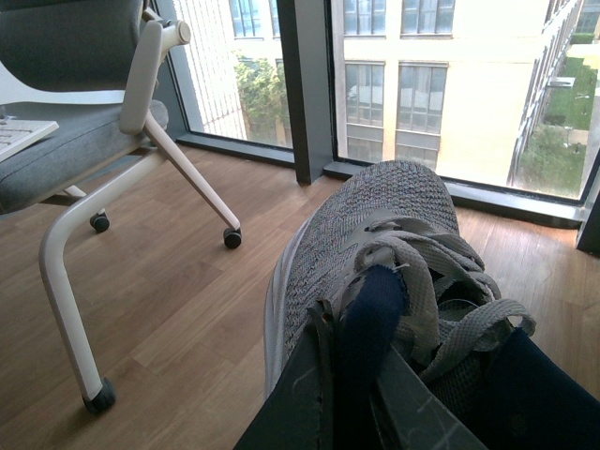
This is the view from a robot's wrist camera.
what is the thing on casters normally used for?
sitting on
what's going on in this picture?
a gripper is holding up a grey lace-up shoe in a room with a wheeled chair and big windows.
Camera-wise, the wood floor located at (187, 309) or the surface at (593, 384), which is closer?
The surface at (593, 384).
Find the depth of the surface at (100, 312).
~93.9 cm.
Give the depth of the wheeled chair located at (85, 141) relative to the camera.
~66.7 cm.
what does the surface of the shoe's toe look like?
it has a speckled, knitted-looking grey texture.
